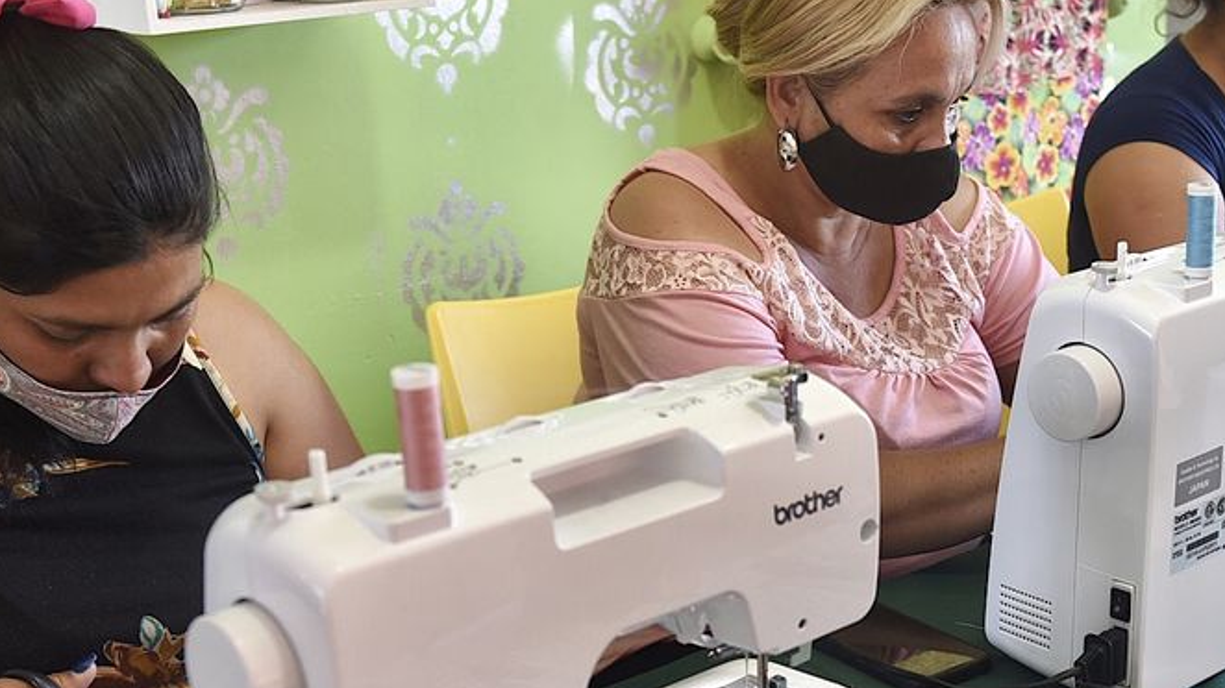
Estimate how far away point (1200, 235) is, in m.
1.393
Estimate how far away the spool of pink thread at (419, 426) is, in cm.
94.2
